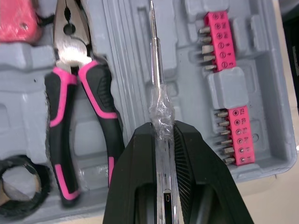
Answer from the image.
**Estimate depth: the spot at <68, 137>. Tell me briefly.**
14 centimetres or so.

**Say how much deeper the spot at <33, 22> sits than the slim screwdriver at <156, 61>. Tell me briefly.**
Around 2 centimetres deeper.

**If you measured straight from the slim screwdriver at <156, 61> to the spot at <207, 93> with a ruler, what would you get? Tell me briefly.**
Estimated: 6 centimetres.

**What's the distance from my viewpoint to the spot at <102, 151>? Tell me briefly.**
Around 15 centimetres.

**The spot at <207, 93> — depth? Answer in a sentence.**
Its depth is about 15 centimetres.

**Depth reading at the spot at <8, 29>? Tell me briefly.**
13 centimetres, roughly.

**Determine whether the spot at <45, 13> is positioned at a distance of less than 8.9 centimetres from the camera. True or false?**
false

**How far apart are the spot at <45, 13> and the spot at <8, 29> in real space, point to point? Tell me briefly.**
Roughly 3 centimetres.

